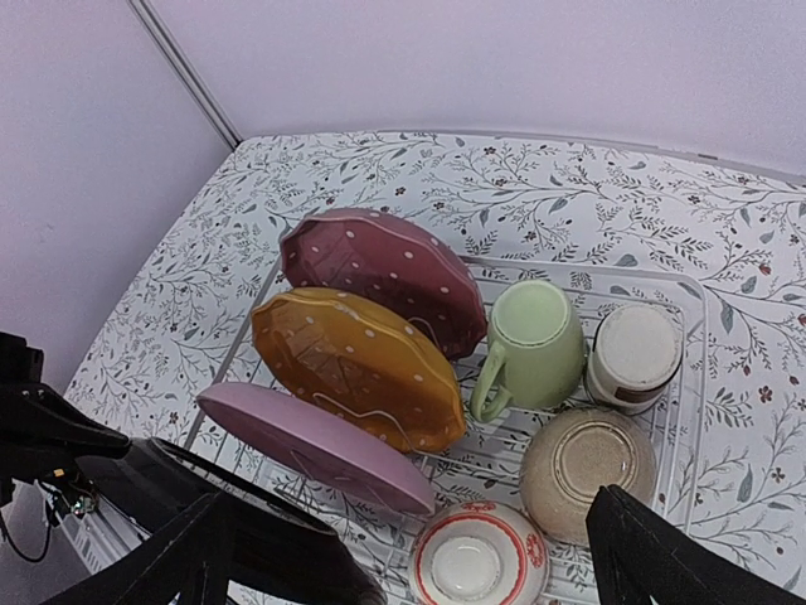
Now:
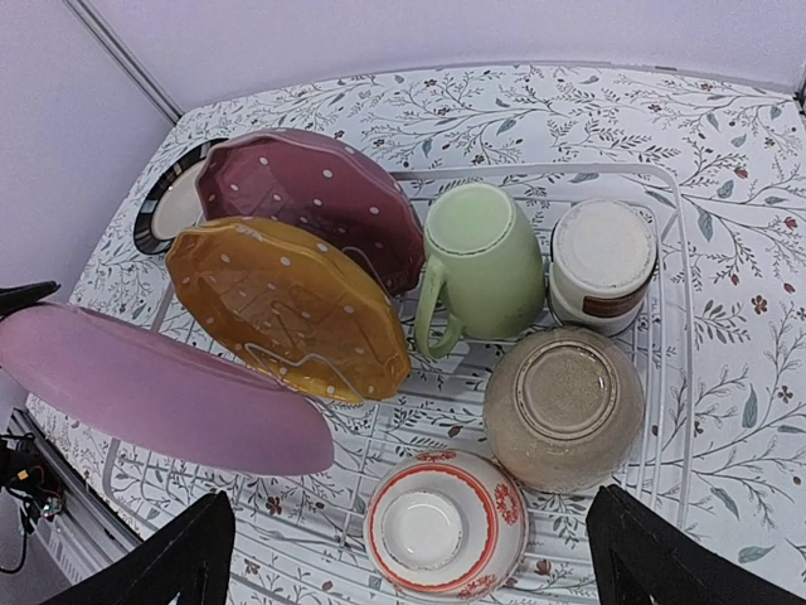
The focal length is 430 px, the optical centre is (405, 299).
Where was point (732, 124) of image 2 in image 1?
[762, 220]
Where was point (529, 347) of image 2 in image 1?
[568, 423]
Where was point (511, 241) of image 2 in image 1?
[565, 337]
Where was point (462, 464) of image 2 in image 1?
[501, 515]
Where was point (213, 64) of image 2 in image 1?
[278, 99]
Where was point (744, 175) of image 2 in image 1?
[767, 272]
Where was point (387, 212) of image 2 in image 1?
[455, 292]
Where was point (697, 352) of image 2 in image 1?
[705, 433]
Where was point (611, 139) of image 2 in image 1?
[652, 228]
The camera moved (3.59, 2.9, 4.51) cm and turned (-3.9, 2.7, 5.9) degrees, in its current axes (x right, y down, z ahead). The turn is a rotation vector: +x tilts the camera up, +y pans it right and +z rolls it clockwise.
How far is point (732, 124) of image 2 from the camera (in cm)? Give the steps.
Same point in image 1: (762, 220)
Lens distortion: too large to triangulate
Estimated depth ≈ 35.6 cm
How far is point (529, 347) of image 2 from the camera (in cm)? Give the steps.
Same point in image 1: (568, 423)
Lens distortion: too large to triangulate
Estimated depth ≈ 25.0 cm
